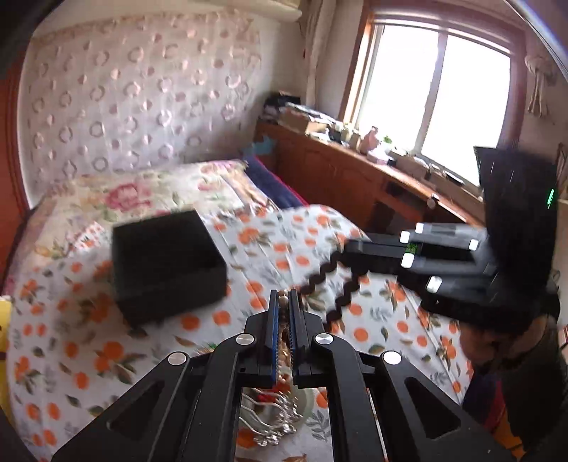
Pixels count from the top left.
3D distance between the black box at pixel column 167, row 263 and pixel column 332, row 160 = 145.9 centimeters
deeper of pixel column 402, row 242 and the cluttered wooden cabinet at pixel column 355, row 171 = The cluttered wooden cabinet at pixel column 355, row 171
depth at pixel column 247, row 82 = 169.4 centimeters
pixel column 396, row 414 vs the black box at pixel column 167, row 263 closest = Pixel column 396, row 414
which nearer pixel column 232, row 376 or pixel column 418, row 109 = Pixel column 232, row 376
pixel column 266, row 348 camera range = 7.8 centimeters
